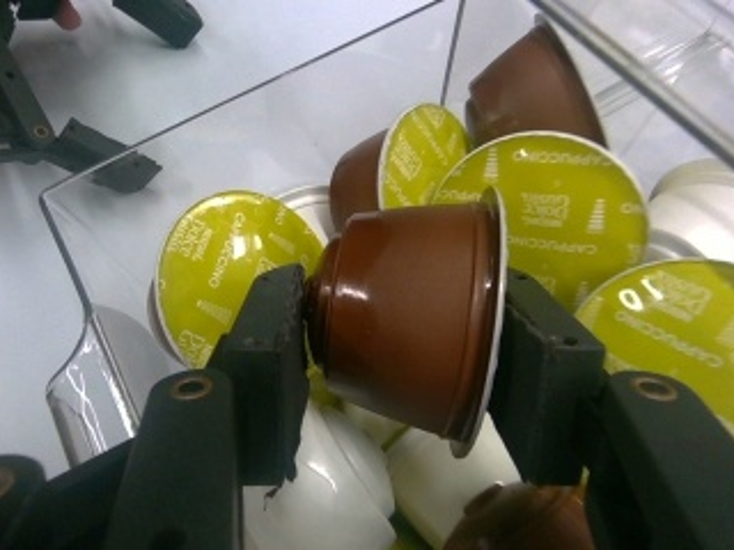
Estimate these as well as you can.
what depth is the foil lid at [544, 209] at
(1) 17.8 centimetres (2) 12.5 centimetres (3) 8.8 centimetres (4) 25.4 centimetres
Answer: (2)
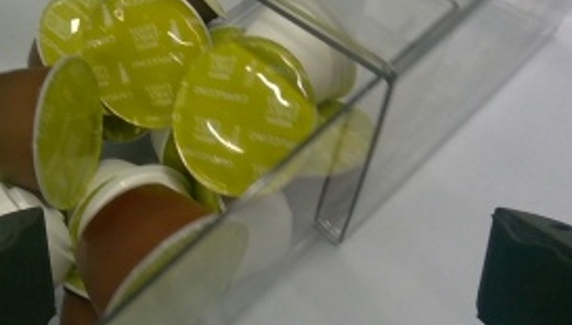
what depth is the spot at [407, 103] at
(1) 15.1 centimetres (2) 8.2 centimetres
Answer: (1)
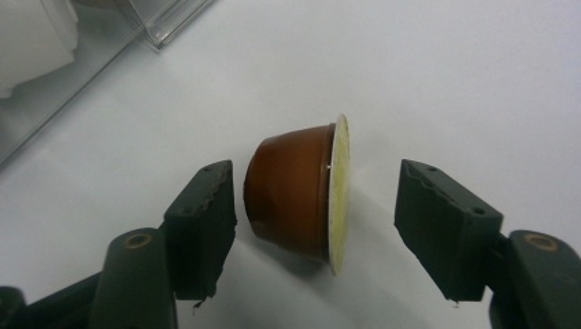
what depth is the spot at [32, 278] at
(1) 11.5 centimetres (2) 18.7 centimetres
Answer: (1)
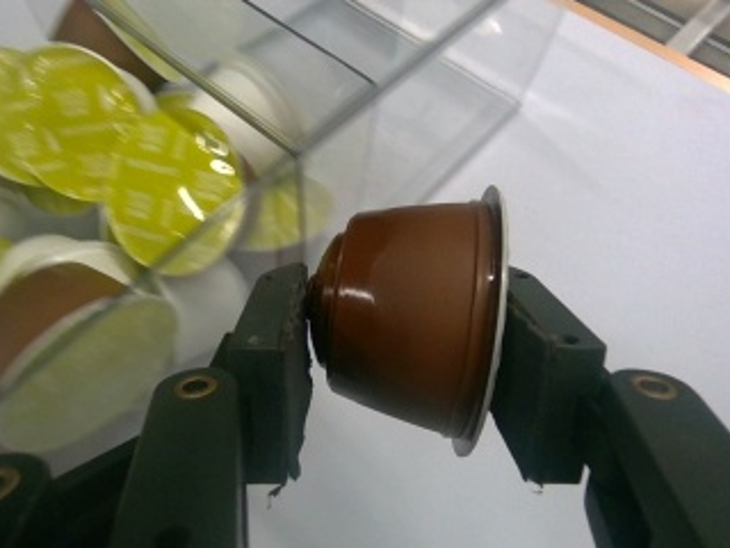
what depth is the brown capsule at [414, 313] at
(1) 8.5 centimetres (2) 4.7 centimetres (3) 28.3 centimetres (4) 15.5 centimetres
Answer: (1)
